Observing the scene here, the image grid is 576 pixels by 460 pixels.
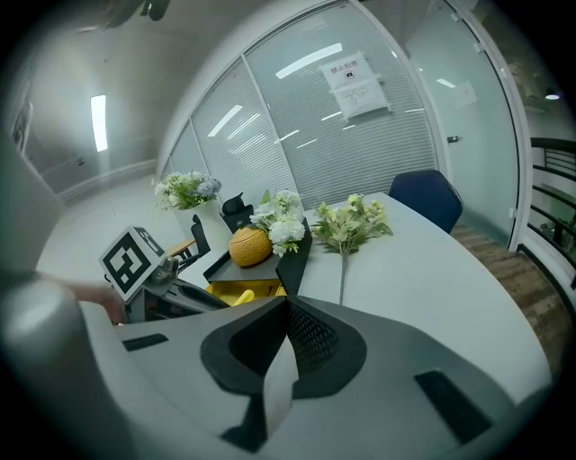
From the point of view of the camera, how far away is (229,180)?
145.5 cm

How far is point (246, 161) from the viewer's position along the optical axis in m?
1.247

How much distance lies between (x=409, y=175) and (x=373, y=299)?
31.30 inches

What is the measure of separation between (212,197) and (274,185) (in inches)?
34.43

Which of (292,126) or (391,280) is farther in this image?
(292,126)

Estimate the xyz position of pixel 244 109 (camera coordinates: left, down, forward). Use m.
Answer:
(0.409, -1.144, 1.008)

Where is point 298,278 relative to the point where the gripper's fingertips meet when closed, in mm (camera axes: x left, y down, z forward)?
(-29, 46, 152)

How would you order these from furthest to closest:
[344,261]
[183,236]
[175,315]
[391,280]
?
[183,236] → [344,261] → [391,280] → [175,315]

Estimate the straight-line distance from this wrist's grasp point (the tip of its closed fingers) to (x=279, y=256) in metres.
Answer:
0.165

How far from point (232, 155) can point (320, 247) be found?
4.681ft

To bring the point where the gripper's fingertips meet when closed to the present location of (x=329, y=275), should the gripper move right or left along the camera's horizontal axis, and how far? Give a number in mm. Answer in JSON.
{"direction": "right", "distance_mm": 92}

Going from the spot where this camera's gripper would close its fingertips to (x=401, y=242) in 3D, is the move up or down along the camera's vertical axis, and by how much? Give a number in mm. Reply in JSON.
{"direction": "up", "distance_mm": 24}

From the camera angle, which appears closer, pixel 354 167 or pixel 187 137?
pixel 354 167

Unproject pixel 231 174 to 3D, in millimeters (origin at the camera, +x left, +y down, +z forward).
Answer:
(628, -616, 1410)

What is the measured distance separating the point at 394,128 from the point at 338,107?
0.402 metres

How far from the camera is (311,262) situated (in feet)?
1.054

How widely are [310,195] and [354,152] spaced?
468 millimetres

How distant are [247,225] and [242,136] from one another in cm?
130.0

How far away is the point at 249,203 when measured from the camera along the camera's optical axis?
145.4 centimetres

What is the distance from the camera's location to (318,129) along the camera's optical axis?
2.802ft

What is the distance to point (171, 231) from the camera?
9.200 ft

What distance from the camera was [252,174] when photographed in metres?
1.279

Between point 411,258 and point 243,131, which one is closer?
point 411,258

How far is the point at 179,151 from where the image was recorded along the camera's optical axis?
69.18 inches

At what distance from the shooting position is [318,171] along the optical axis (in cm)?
99.5

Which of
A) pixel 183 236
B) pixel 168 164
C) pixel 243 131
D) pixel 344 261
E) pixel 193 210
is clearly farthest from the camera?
pixel 183 236

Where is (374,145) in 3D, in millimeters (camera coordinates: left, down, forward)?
(-587, -561, 735)
